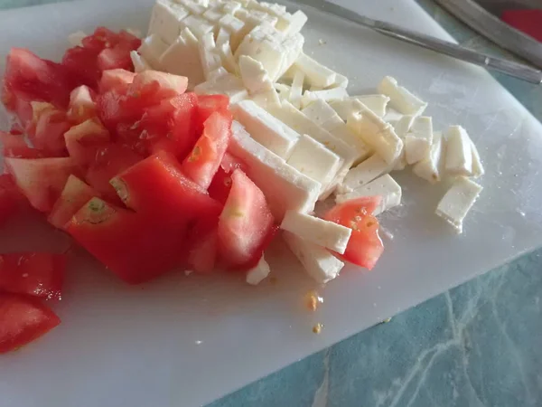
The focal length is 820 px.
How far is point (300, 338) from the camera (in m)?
0.26
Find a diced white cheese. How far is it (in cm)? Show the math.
Location: (274, 175)
Edge pixels: (231, 130), (310, 212)
Span in the image = √((310 - 231)² + (212 - 130)²) = 114 px
Real span ≈ 3.8 cm
Distance from the camera = focal length · real span / span in the image = 820 · 3.8 / 114 = 27.3 cm
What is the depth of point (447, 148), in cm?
30.8
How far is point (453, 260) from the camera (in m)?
0.29
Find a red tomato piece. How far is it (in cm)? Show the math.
Location: (125, 241)
Edge pixels: (73, 216), (174, 266)
Span in the image = √((174 - 73)² + (266 - 216)²) = 113 px
Real span ≈ 3.6 cm
Distance from the camera = focal length · real span / span in the image = 820 · 3.6 / 113 = 26.1 cm
